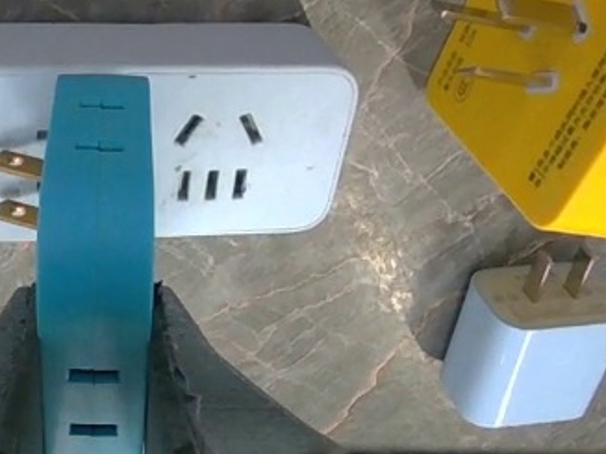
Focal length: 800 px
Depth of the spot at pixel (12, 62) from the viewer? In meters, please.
Along the camera's viewing axis, the spot at pixel (12, 62) is 0.150m out.
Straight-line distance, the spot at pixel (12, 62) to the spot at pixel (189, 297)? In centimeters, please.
Straight-line distance, the spot at pixel (12, 62) to the spot at pixel (189, 297): 10.4cm.
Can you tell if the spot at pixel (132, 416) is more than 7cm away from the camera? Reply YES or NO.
YES
